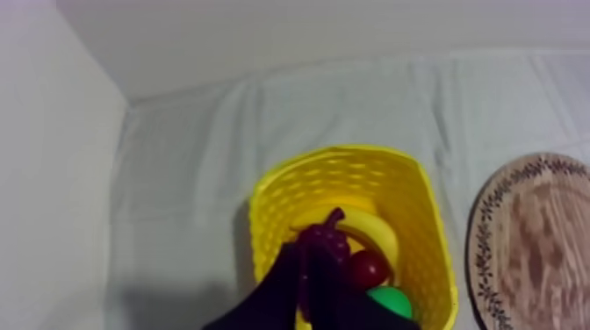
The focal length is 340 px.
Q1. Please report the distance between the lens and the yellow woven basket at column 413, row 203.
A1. 36.7 cm

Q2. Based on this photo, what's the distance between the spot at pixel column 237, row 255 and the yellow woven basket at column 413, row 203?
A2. 23.9 cm

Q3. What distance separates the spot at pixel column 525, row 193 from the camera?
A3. 40.4 cm

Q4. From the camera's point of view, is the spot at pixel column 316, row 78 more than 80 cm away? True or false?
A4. False

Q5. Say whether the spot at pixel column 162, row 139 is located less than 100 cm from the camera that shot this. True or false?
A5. True

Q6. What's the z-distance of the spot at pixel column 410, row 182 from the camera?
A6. 36.3 cm

